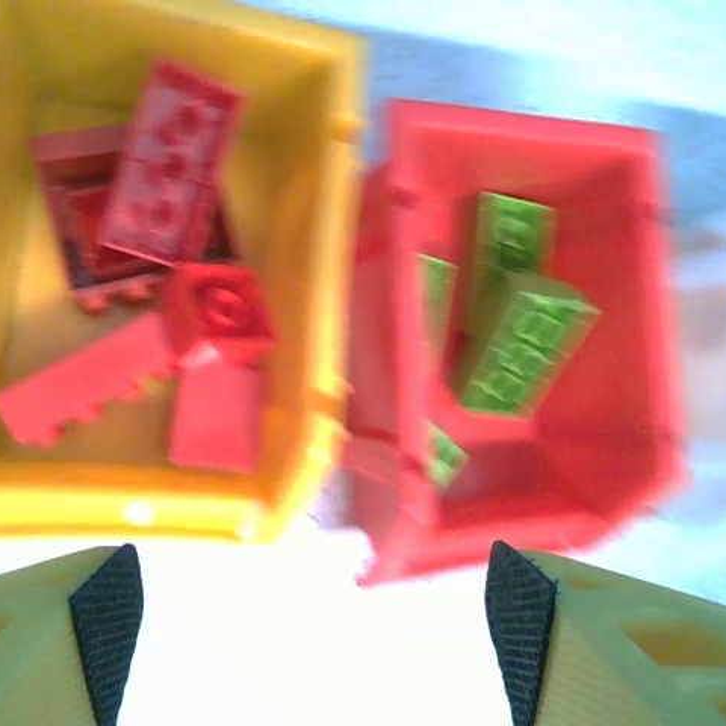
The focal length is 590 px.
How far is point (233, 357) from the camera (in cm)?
21.3
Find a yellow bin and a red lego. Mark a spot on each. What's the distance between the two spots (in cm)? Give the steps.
Yellow bin: pixel (40, 67), depth ≈ 20.9 cm
Red lego: pixel (164, 197), depth ≈ 19.9 cm
Offset in the image plane ≈ 6.8 cm
Depth offset = 20.9 - 19.9 = 1.0 cm
Straight-line distance = √(offset in the image plane² + depth offset²) = √(6.8² + 1.0²) = 6.9 cm
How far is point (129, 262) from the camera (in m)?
0.21
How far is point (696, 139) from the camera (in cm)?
34.7
